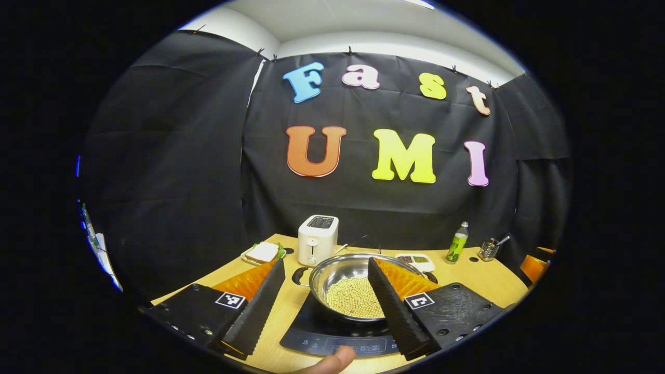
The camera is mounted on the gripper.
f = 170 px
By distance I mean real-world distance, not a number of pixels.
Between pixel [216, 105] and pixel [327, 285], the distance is 100.2 cm.
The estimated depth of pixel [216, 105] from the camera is 60.3 cm.
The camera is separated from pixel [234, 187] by 76.6 cm.
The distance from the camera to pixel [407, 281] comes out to 9.3 cm.
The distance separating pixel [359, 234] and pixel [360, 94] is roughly 86.0 cm.
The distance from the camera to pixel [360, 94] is 77.1 cm.
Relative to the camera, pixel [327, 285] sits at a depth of 33.3 cm.
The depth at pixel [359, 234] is 81.9 cm.
